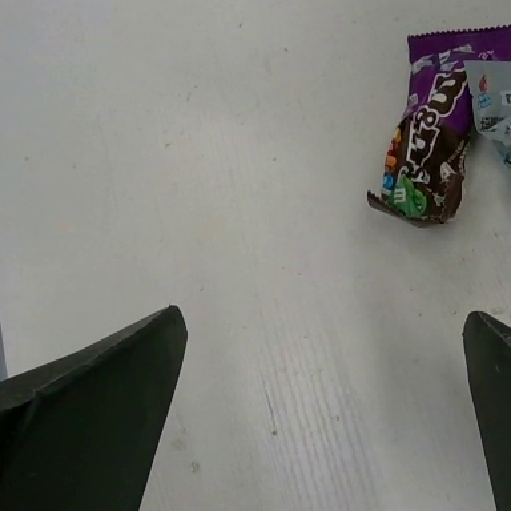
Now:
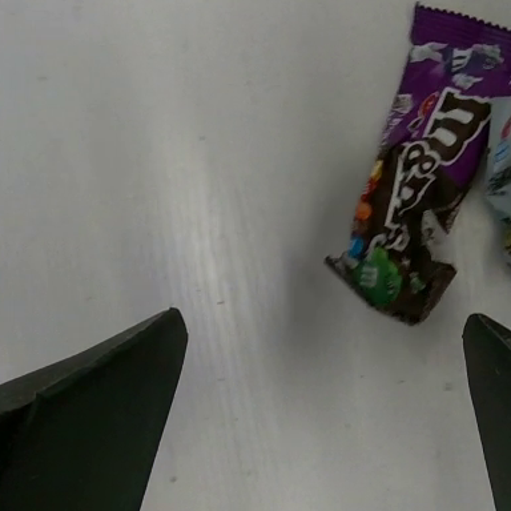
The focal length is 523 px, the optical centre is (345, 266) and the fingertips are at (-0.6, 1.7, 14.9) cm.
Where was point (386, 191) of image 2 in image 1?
[405, 143]
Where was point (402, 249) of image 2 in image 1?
[425, 182]
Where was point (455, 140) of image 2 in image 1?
[447, 98]
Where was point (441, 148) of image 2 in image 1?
[437, 105]
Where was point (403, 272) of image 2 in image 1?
[427, 193]
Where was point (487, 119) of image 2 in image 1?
[466, 79]
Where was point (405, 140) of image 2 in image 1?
[413, 112]
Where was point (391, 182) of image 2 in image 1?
[407, 137]
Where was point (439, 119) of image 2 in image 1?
[435, 92]
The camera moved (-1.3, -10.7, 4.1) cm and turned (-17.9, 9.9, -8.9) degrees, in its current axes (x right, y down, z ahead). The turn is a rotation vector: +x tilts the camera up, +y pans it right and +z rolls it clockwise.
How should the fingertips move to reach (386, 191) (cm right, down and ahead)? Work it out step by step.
Match in image 1: (405, 143)
Lens distortion: small
With the camera's turn undone = (405, 143) rotated by (17.9, -9.9, 8.9) degrees = (350, -42)
Disparity in y = -42 − 191 = -233 px
Pixels from centre = -42 − 266 = -308 px
Depth = (focal length × move down − pixels from centre × move ahead) / disparity = (523 × (-10.7) − (-308) × 4.1) / (-233) = (-5596.1 − (-1262.8)) / (-233) = -4333.3 / (-233) = 18.6 cm
Right of the camera = (x − centre x) × depth / focal length = (386 − 345) × 18.6 / 523 = 1.5 cm
Down from the camera = (y − centre y) × depth / focal length = (191 − 266) × 18.6 / 523 = -2.7 cm
Offset = (right, down, depth) − fingertips = (1.5, -2.7, 18.6) − (-0.6, 1.7, 14.9) = (2.1, -4.4, 3.7) cm
Between the fingers? no
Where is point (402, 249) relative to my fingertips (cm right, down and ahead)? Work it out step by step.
Match in image 1: (425, 182)
Lens distortion: small
With the camera's turn undone = (425, 182) rotated by (17.9, -9.9, 8.9) degrees = (364, 10)
Disparity in y = 10 − 249 = -239 px
Pixels from centre = 10 − 266 = -256 px
Depth = (focal length × move down − pixels from centre × move ahead) / disparity = (523 × (-10.7) − (-256) × 4.1) / (-239) = (-5596.1 − (-1049.6)) / (-239) = -4546.5 / (-239) = 19.0 cm
Right of the camera = (x − centre x) × depth / focal length = (402 − 345) × 19.0 / 523 = 2.1 cm
Down from the camera = (y − centre y) × depth / focal length = (249 − 266) × 19.0 / 523 = -0.6 cm
Offset = (right, down, depth) − fingertips = (2.1, -0.6, 19.0) − (-0.6, 1.7, 14.9) = (2.7, -2.3, 4.1) cm
Between the fingers? no
